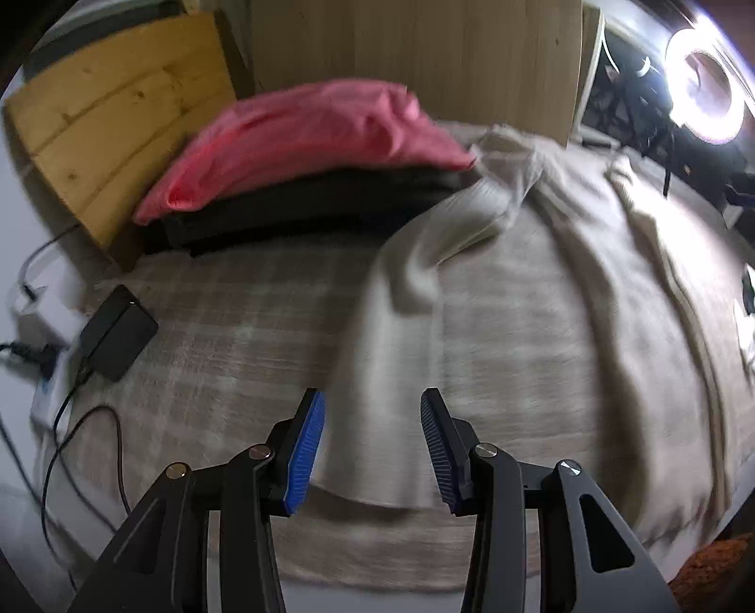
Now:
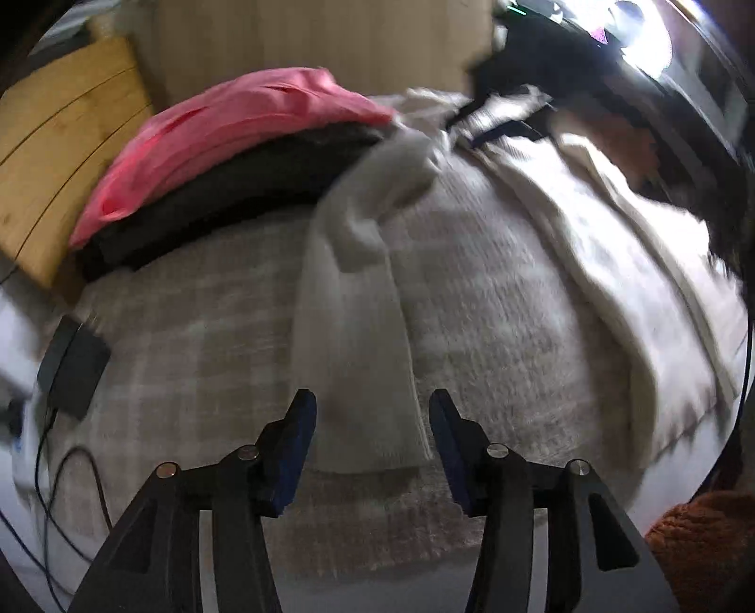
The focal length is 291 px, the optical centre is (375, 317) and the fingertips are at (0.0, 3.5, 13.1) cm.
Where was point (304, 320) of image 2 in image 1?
[347, 353]
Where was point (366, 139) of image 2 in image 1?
[442, 185]
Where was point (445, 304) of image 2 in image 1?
[483, 367]
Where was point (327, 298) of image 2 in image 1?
[374, 338]
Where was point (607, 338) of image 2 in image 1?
[619, 429]
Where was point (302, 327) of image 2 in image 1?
[344, 358]
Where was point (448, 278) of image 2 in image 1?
[491, 340]
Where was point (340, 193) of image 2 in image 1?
[408, 235]
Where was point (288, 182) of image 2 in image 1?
[358, 211]
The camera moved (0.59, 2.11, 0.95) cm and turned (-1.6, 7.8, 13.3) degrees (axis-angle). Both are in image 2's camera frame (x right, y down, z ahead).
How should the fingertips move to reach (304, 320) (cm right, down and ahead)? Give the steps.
Same point in image 1: (347, 353)
Lens distortion: small
With the camera's turn undone = (347, 353) rotated by (1.6, -7.8, -13.3) degrees = (315, 356)
Shift in y = 356 - 320 = 36 px
Pixels from centre = 356 - 317 = 39 px
Depth = (focal length * move down - pixels from centre * move ahead) / shift = (291 * 2.11 - 39 * 0.95) / 36 = (614.01 - 37.05) / 36 = 576.96 / 36 = 16.0 cm
Right of the camera = (x - centre x) * depth / focal length = (304 - 375) * 16.0 / 291 = -3.9 cm
Down from the camera = (y - centre y) * depth / focal length = (320 - 317) * 16.0 / 291 = 0.2 cm
From the fingertips = (right, down, depth) - fingertips = (-3.9, 0.2, 16.0) - (0.0, 3.5, 13.1) = (-3.9, -3.3, 2.9) cm
Is that point where the fingertips would close? no
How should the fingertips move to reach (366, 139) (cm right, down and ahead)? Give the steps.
Same point in image 1: (442, 185)
Lens distortion: too large to triangulate
Depth ≈ 19.1 cm
Right of the camera ≈ -0.7 cm
Down from the camera ≈ -13.5 cm
From the fingertips = (right, down, depth) - fingertips = (-0.7, -13.5, 19.1) - (0.0, 3.5, 13.1) = (-0.7, -17.0, 6.0) cm
Is that point where the fingertips would close? no
